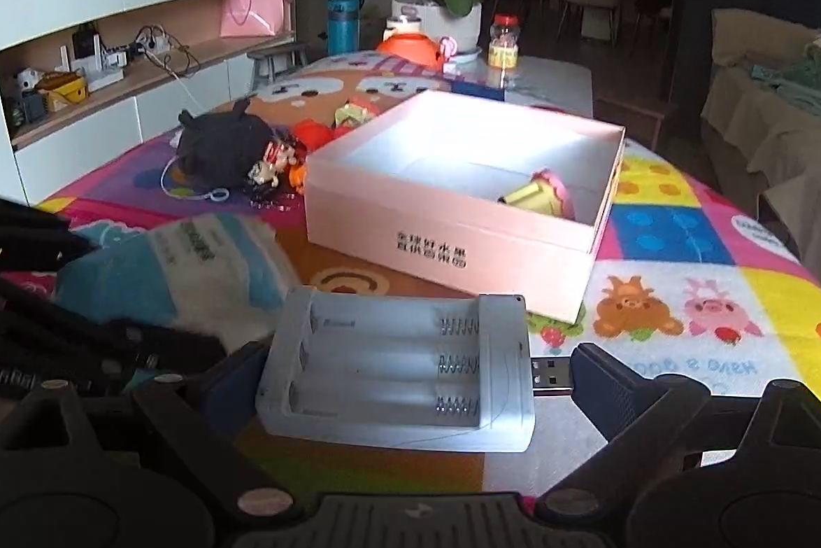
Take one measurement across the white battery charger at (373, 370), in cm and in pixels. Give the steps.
Physical size ≈ 6.2 cm
Endpoints: (264, 368), (531, 375)
Apparent size = √((531 - 264)² + (375 - 368)²) = 267 px
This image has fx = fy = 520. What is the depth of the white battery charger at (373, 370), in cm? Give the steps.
Distance from the camera = focal length × physical size / apparent size = 520 × 6.2 / 267 = 12.1 cm
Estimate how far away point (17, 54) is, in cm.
142.9
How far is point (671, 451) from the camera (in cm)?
6.6
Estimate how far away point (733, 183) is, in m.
1.394
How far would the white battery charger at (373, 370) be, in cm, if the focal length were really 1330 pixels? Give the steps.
Distance from the camera = focal length × physical size / apparent size = 1330 × 6.2 / 267 = 30.9 cm
